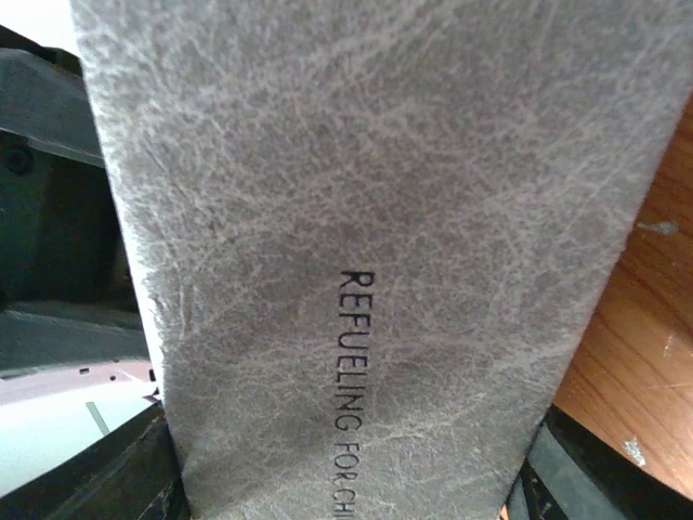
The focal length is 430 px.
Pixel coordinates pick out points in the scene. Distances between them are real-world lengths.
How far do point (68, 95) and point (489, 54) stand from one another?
0.10 meters

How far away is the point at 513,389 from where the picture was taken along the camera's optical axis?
68 mm

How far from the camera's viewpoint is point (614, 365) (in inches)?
4.17

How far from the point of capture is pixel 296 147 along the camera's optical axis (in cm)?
4.9

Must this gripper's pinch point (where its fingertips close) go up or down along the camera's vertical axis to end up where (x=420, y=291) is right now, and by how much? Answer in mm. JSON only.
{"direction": "up", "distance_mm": 28}

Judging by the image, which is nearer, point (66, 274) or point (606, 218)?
point (606, 218)

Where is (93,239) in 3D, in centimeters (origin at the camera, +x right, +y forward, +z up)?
(-8.3, 13.9, 0.6)

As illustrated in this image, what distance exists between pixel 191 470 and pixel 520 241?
0.222 feet

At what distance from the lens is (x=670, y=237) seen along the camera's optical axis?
0.285 ft

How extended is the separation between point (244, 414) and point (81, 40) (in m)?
0.06

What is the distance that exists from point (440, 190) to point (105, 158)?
0.131 feet

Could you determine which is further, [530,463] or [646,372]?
[646,372]

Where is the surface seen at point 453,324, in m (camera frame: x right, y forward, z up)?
(0.015, 0.061, -0.010)

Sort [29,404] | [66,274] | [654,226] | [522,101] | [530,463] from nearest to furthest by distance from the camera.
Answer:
[522,101]
[530,463]
[654,226]
[66,274]
[29,404]

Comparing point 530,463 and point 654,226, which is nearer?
point 530,463

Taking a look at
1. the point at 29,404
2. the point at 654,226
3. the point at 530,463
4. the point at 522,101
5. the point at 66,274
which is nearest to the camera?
the point at 522,101

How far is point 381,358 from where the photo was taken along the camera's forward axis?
64 millimetres

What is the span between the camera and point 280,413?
69mm

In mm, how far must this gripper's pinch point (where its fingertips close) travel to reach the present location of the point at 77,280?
98

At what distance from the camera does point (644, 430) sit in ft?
0.34

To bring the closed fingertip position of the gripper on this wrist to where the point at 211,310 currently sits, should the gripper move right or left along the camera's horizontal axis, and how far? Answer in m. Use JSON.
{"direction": "left", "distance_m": 0.020}

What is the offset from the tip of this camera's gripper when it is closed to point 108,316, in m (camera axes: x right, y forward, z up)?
(-0.064, 0.016, 0.017)

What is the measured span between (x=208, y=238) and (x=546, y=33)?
0.04 meters

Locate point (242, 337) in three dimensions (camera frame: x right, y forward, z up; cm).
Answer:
(-1.5, 6.2, -1.2)

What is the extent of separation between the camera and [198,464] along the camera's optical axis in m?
0.07

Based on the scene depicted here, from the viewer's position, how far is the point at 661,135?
0.05m
